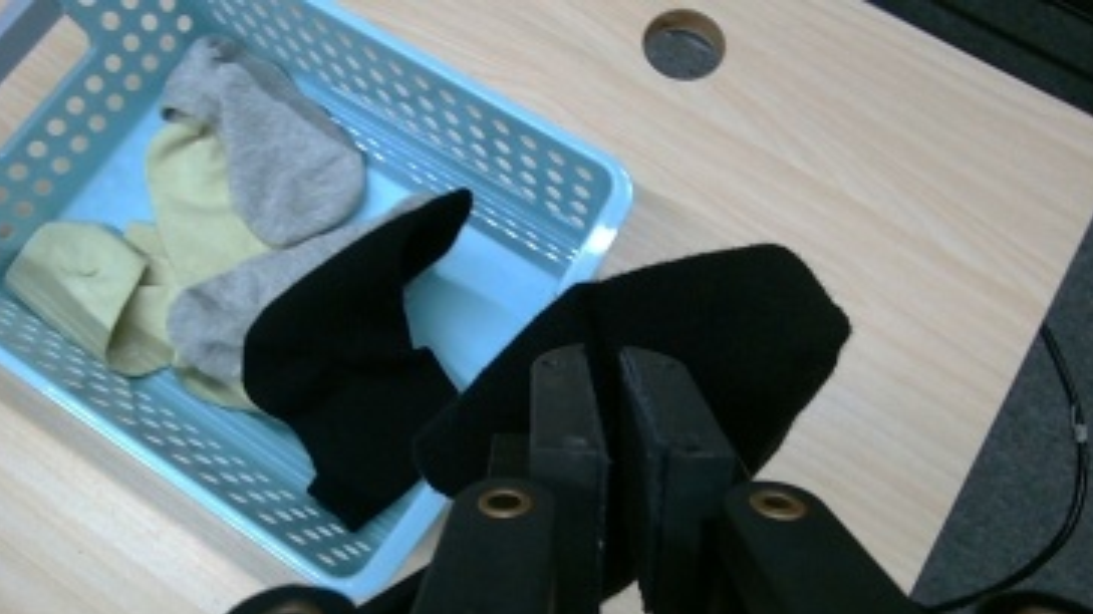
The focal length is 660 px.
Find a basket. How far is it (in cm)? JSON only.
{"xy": [444, 136], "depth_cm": 34.4}
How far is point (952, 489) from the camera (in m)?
0.335
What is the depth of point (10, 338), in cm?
28.4
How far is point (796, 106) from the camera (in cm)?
38.3
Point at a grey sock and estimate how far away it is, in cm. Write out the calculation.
Position in the image: (296, 167)
Edges: (182, 63), (340, 221)
Span in pixels = √((340 − 182)² + (221 − 63)²) = 223 px
True span ≈ 12.7 cm
Distance from the camera = focal length × true span / span in pixels = 660 × 12.7 / 223 = 37.6 cm
